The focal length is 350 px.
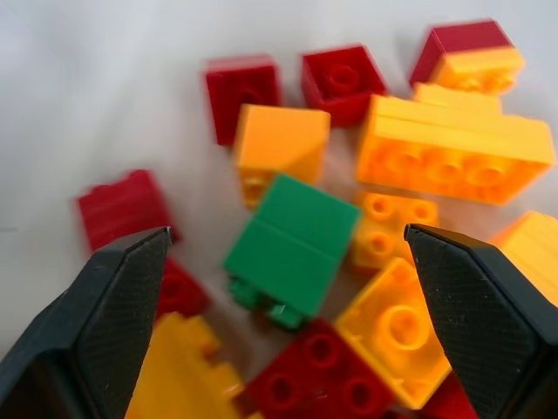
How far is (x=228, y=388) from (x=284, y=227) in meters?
0.048

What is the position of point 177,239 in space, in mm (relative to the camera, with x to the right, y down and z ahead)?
(-38, 12, 134)

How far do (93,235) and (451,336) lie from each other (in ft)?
0.369

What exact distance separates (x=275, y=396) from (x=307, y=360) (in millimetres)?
13

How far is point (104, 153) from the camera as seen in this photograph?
0.495 ft

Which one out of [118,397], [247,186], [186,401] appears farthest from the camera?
[247,186]

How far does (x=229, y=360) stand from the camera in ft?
0.380

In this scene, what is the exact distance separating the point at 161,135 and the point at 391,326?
4.87 inches

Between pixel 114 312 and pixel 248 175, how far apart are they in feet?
0.227

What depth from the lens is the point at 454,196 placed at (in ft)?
0.457

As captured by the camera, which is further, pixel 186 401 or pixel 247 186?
pixel 247 186

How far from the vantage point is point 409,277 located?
0.360ft

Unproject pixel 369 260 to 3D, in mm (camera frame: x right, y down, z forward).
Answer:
(33, 18, 120)

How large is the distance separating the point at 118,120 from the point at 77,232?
2.25 inches

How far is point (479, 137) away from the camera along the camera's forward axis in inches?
4.66

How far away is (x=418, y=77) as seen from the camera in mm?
159

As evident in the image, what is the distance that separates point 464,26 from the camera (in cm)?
14.7

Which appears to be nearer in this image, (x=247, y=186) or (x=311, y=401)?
(x=311, y=401)

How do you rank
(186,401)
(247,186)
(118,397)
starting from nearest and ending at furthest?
(118,397), (186,401), (247,186)

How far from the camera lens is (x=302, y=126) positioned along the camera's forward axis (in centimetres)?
12.4

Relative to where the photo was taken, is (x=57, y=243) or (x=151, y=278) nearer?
(x=151, y=278)

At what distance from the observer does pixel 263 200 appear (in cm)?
11.4

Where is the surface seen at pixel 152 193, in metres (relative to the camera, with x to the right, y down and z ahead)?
(-0.045, -0.005, 0.126)
